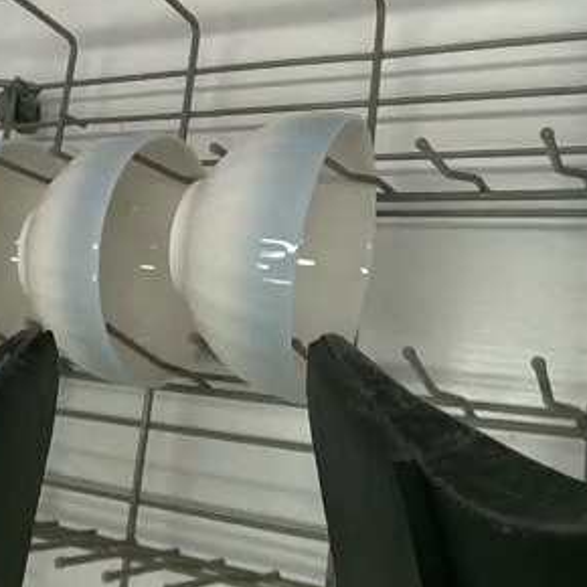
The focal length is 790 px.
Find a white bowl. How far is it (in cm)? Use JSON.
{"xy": [272, 237], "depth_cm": 27.6}
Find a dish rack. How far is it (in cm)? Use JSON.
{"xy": [583, 37], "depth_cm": 36.5}
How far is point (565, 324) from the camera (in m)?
0.348
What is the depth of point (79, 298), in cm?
32.1
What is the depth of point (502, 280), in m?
0.365
